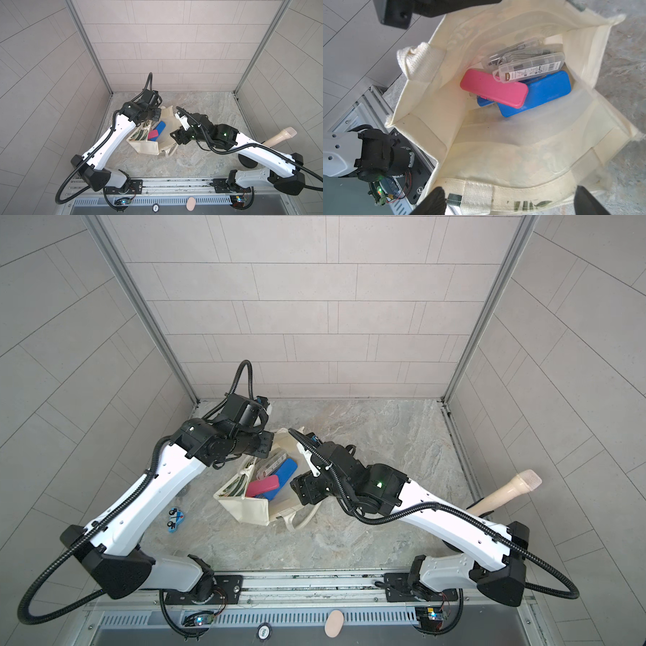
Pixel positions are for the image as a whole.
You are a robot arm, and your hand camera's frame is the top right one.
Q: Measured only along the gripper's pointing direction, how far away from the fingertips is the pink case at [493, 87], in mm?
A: approximately 189 millimeters
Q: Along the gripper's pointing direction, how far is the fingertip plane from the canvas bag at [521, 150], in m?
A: approximately 0.14 meters
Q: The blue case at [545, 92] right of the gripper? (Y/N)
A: Y
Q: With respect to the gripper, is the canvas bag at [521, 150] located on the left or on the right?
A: right
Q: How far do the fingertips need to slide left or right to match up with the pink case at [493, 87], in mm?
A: 25 millimeters to the left
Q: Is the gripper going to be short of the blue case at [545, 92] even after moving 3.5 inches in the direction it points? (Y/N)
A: Y
